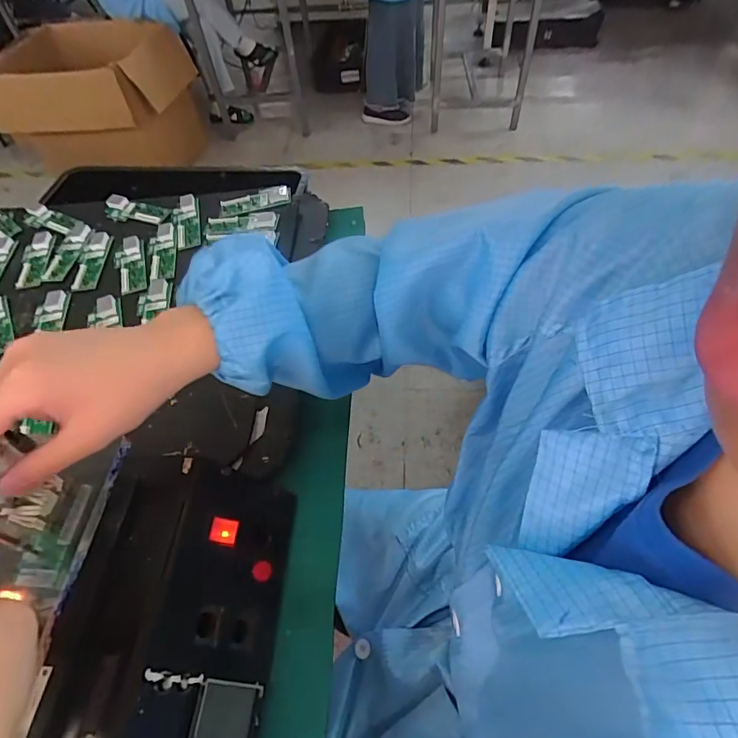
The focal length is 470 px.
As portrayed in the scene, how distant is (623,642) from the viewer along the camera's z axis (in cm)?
16.9

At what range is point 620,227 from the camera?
0.254m

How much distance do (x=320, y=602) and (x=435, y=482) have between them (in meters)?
0.956

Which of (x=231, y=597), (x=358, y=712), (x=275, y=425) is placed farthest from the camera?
(x=358, y=712)

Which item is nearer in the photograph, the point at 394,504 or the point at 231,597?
the point at 231,597

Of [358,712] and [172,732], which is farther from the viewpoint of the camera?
[358,712]

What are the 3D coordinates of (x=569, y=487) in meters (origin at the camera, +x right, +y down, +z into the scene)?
(0.094, 0.056, 0.222)

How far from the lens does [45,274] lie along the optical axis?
60.9cm

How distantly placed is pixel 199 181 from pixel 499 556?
1.133m

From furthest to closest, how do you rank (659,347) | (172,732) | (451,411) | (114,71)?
(114,71), (451,411), (172,732), (659,347)

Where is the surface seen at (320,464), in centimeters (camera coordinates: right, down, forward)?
(-4.6, 9.0, 44.2)

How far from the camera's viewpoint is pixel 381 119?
2337 mm

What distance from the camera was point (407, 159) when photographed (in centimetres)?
211.2

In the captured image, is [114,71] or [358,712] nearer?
[358,712]

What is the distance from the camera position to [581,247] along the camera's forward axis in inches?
10.44

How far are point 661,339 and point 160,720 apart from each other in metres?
0.343

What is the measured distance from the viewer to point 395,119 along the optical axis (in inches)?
90.41

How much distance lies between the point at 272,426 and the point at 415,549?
25.0cm

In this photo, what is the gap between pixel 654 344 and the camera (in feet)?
0.670

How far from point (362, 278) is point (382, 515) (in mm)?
362

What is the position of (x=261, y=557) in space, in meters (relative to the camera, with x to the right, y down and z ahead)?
(-0.086, 0.150, 0.377)

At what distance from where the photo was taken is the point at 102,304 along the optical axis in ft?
1.815

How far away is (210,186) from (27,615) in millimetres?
1094
